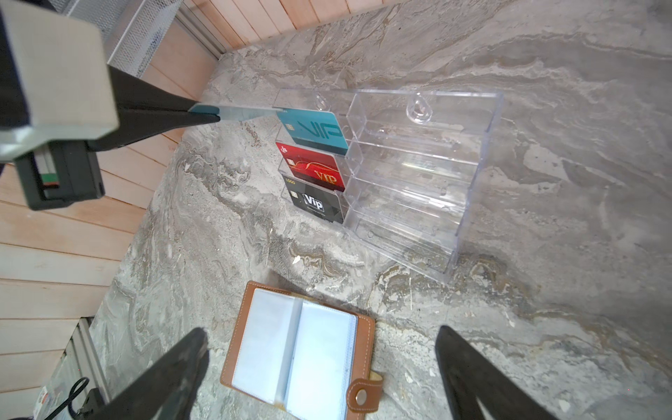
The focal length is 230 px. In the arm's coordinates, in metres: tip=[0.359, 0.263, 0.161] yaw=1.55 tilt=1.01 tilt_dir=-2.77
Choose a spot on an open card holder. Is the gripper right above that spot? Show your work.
Open card holder: at (294, 349)
Where the gripper would land: (403, 329)
Error right in the picture ≈ -0.110 m
Error up in the picture ≈ -0.017 m
Picture right, in the arm's axes = (cos(yaw), sin(yaw)) = (cos(1.55), sin(1.55)) = (0.021, 1.000)
Picture up, in the arm's axes = (-sin(yaw), cos(yaw)) = (-1.000, 0.021)
Move = error right × picture right + error up × picture up = -0.110 × (0.021, 1.000) + (-0.017) × (-1.000, 0.021) = (0.015, -0.110) m
Goal = tip + move = (0.359, 0.263) + (0.015, -0.110) = (0.374, 0.153) m
Distance to move = √(0.015² + (-0.110)²) = 0.111 m
Lined up (within 0.02 m)? 0.111 ≥ 0.02, so no
